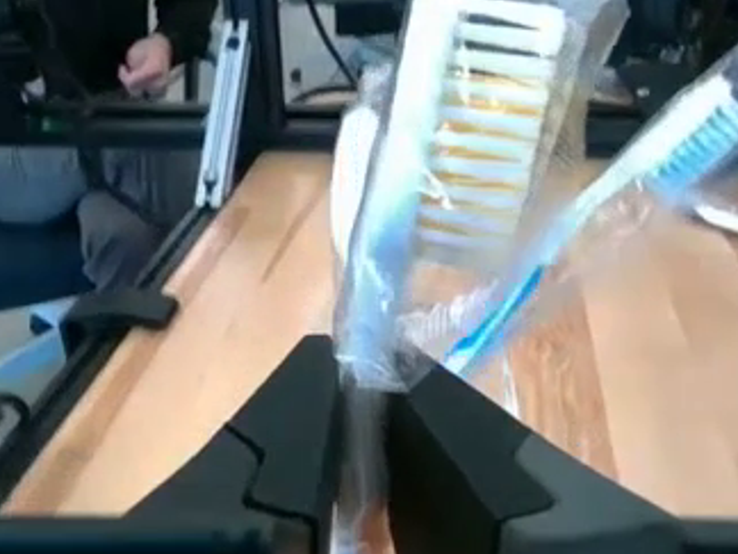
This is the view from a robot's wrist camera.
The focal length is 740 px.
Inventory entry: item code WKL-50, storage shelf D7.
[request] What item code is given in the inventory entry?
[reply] The item code is WKL-50.
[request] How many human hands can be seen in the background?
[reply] One hand
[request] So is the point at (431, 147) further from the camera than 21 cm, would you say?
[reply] nope
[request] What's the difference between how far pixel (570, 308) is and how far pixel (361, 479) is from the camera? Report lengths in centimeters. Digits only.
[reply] 30.4
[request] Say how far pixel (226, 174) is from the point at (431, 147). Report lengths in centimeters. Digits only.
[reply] 45.4
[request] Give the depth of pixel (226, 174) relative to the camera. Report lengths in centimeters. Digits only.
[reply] 52.6
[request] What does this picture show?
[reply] A black gripper holds a brush in clear plastic wrap above a wooden tabletop, with a blue-bristled toothbrush next to it and a person partly visible in the background.
